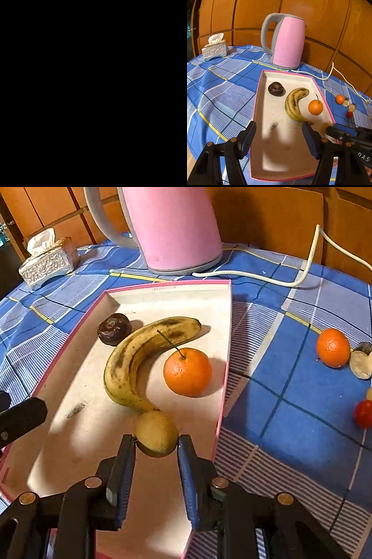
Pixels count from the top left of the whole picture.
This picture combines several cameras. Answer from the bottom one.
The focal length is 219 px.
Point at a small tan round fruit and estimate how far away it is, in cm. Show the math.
Position in the image: (155, 433)
Edge pixels: (148, 411), (164, 456)
Apparent size = sqrt((164 - 148)^2 + (456 - 411)^2) = 48 px
Physical size ≈ 2.7 cm
Depth = focal length * physical size / apparent size = 219 * 2.7 / 48 = 12.3 cm
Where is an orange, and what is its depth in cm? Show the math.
Position in the image: (188, 372)
Edge pixels: (163, 366), (211, 377)
Apparent size = sqrt((211 - 163)^2 + (377 - 366)^2) = 49 px
Physical size ≈ 4.0 cm
Depth = focal length * physical size / apparent size = 219 * 4.0 / 49 = 17.9 cm
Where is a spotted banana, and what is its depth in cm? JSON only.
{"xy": [135, 362], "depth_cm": 21.1}
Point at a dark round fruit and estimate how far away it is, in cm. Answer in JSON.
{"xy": [114, 329], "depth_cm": 24.2}
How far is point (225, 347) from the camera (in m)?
0.211
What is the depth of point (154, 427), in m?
0.117
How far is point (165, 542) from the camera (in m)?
0.122
